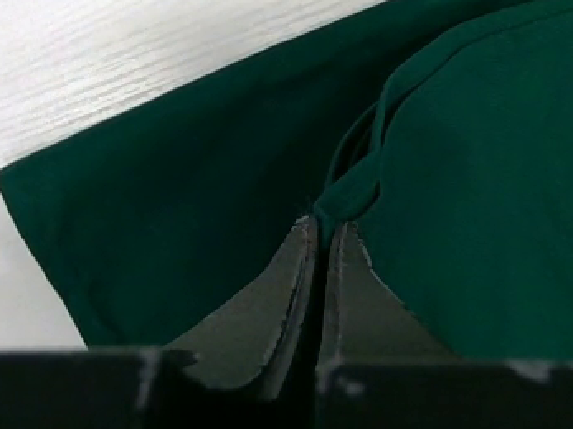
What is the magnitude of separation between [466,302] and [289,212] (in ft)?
0.264

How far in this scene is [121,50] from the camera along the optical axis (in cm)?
23.9

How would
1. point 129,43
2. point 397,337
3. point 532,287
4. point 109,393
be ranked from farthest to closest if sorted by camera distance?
1. point 532,287
2. point 129,43
3. point 397,337
4. point 109,393

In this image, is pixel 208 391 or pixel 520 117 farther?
pixel 520 117

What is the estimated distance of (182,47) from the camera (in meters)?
0.240

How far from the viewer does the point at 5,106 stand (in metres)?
0.240

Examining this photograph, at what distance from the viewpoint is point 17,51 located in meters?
0.236

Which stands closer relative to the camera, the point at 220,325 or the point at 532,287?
the point at 220,325

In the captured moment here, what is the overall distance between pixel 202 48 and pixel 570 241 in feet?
0.542

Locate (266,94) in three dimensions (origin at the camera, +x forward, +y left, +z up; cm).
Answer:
(24.3, 0.7, 4.5)

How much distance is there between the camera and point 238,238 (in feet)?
0.827

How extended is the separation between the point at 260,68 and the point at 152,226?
0.234 ft

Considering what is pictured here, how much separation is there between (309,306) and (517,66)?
18.4 centimetres

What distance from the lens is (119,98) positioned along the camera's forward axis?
242 mm

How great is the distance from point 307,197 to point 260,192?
0.018m

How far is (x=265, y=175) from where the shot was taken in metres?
0.249

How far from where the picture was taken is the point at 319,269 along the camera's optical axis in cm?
11.7

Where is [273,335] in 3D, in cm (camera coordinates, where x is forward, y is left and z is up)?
(8.5, 0.2, -1.5)

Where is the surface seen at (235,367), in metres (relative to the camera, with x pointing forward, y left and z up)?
(0.073, 0.005, -0.016)

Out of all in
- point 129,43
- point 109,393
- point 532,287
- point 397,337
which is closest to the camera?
point 109,393

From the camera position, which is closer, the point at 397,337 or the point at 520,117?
the point at 397,337

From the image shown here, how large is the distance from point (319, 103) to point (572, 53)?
103 mm

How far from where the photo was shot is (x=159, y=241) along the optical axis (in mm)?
251
